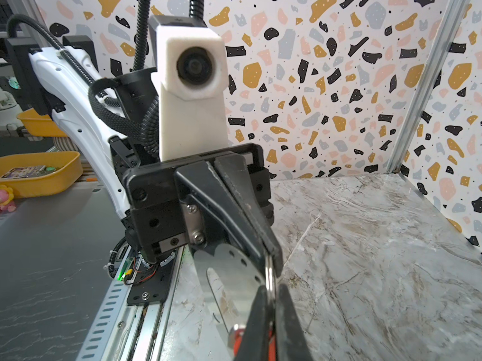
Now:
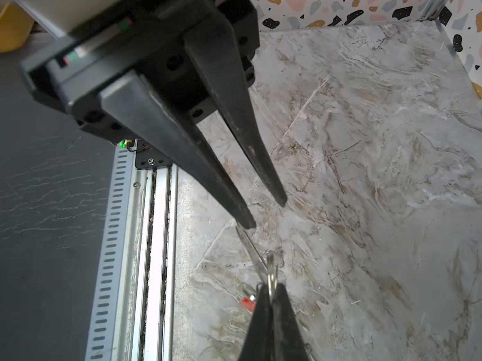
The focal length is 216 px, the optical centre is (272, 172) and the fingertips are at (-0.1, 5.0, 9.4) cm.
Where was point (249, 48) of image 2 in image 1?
[264, 193]
